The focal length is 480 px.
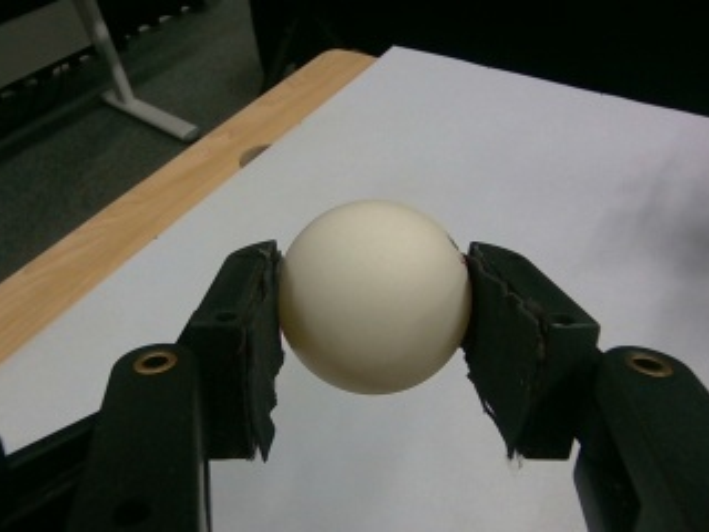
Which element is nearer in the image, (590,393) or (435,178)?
(590,393)

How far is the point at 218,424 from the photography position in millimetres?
78

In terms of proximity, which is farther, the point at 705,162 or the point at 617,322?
the point at 705,162

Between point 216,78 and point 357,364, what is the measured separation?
1956mm

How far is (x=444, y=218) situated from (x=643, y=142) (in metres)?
0.223

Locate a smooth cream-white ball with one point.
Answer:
(373, 295)

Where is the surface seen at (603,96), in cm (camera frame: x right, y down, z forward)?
(26.3, -17.9, 52.0)

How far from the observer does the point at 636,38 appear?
79.1 centimetres

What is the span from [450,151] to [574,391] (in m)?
0.412

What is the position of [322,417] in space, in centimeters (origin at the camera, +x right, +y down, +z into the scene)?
(-2.0, 9.2, 28.9)

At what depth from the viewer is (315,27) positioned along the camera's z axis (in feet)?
4.729

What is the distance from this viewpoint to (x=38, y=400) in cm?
29.6

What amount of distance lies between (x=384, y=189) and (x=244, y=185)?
0.128 meters

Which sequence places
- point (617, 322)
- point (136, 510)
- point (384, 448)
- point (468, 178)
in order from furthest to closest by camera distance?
1. point (468, 178)
2. point (617, 322)
3. point (384, 448)
4. point (136, 510)

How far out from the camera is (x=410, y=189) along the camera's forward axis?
0.428 metres

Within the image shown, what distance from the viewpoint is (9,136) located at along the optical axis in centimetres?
160.9

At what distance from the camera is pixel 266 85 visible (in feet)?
5.096

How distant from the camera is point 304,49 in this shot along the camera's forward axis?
1.502m
